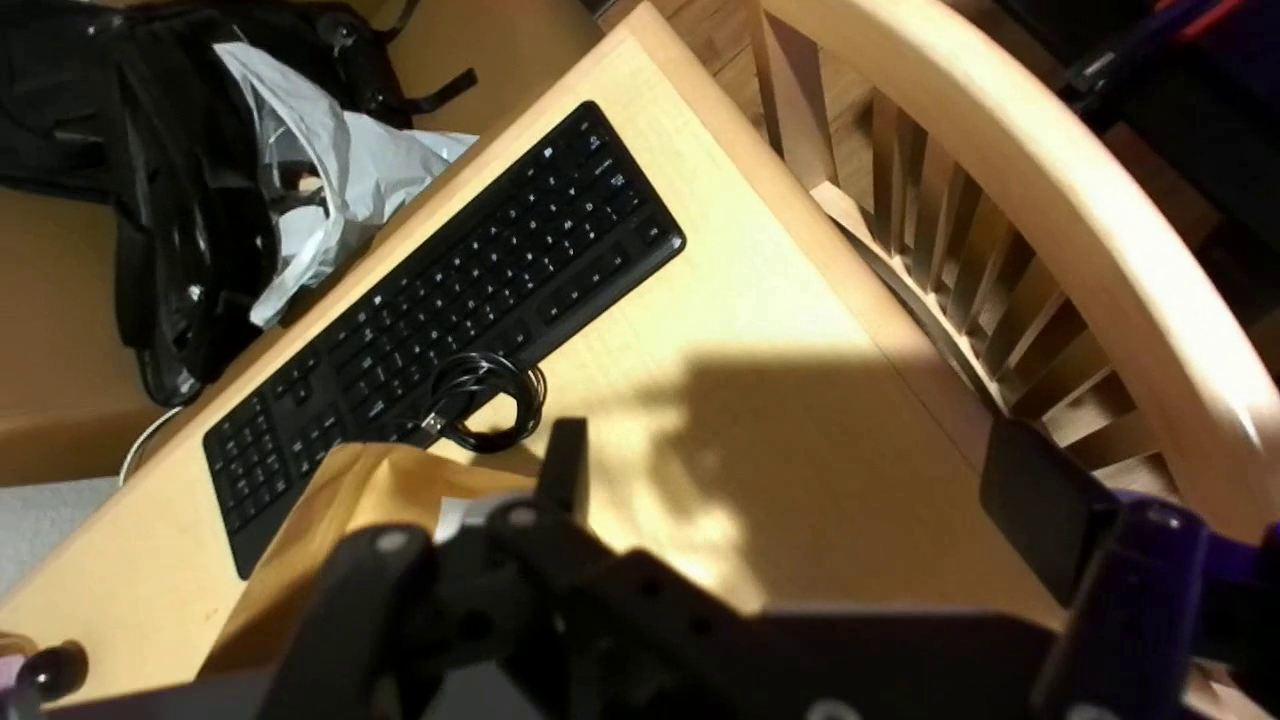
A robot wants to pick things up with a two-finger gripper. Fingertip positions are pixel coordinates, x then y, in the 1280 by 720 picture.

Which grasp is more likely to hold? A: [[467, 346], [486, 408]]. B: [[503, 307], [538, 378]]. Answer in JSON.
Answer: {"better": "A", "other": "misses"}

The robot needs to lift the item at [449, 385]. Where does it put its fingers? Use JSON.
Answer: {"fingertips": [[453, 346], [487, 416]]}

